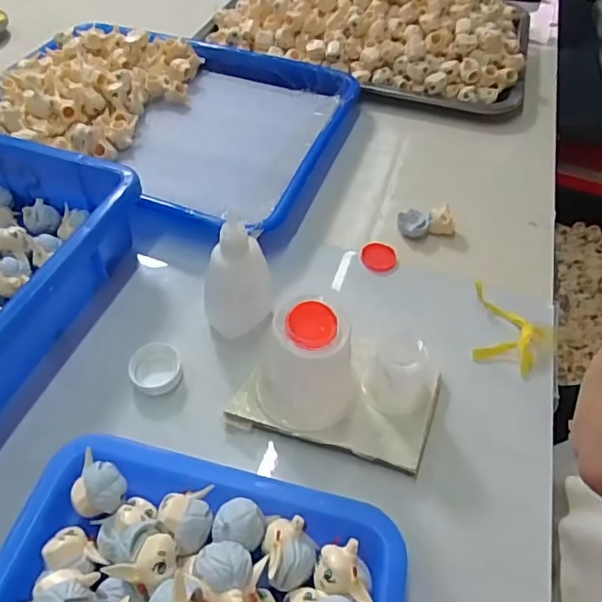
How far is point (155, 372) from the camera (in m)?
0.313
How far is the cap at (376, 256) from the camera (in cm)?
38.7
